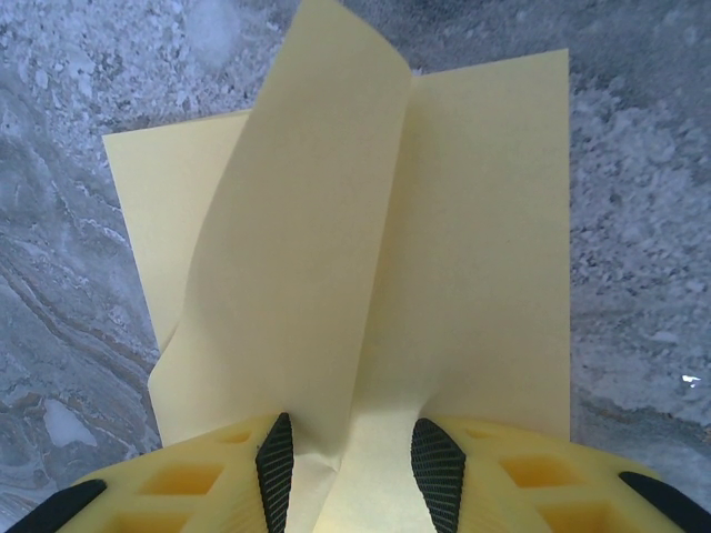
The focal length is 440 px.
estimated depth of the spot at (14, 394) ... 5.5 in
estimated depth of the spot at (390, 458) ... 3.8 in
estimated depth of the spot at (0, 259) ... 4.8 in
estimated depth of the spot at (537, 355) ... 3.1 in
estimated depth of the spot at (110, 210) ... 4.0 in
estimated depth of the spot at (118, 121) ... 3.7 in
